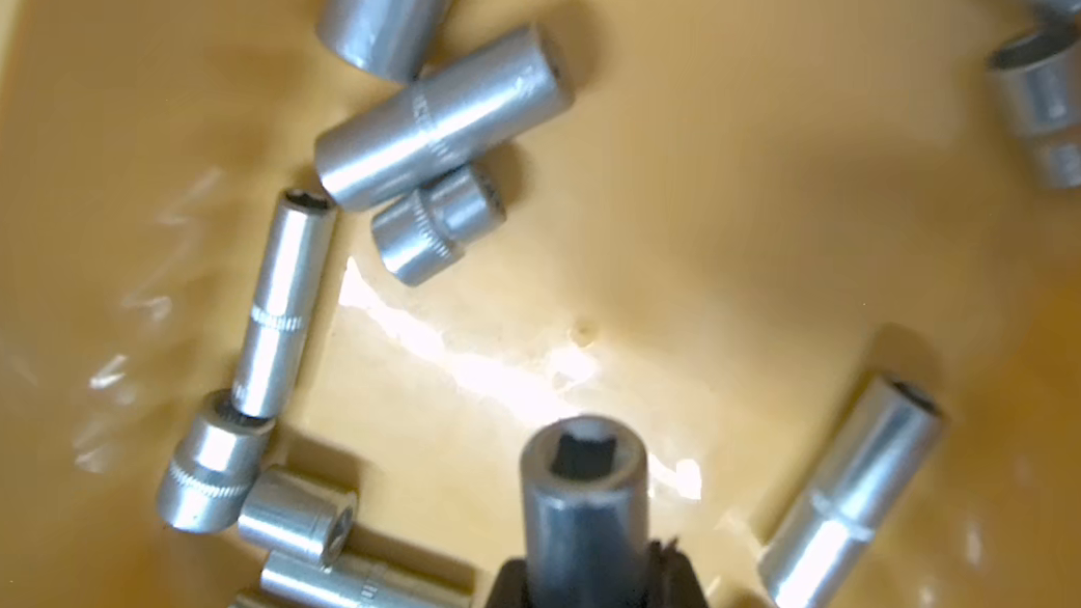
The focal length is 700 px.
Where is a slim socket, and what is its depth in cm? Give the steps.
Pixel: (500, 90)
Edges: (324, 185), (557, 60)
Size in pixels = √((557 - 324)² + (185 - 60)²) = 264 px
Actual size ≈ 4.8 cm
Depth = focal length · actual size / size in pixels = 700 · 4.8 / 264 = 12.7 cm
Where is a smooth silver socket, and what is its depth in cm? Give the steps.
Pixel: (880, 444)
Edges: (777, 607), (916, 388)
Size in pixels = √((916 - 777)² + (607 - 388)²) = 259 px
Actual size ≈ 4.8 cm
Depth = focal length · actual size / size in pixels = 700 · 4.8 / 259 = 13.0 cm
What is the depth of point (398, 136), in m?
0.125
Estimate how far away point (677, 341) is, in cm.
14.1
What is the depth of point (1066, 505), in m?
0.106
